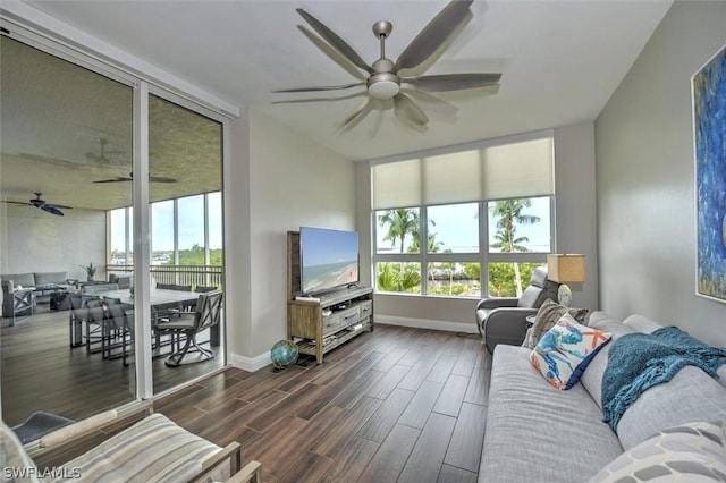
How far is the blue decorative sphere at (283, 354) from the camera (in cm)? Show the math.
Edge pixels: (284, 339), (284, 368)
Actual span ≈ 29.8 cm
Span in pixels = 368 - 339 = 29 px
Focal length ≈ 290 px
Distance = focal length * actual span / span in pixels = 290 * 29.8 / 29 = 298.0 cm
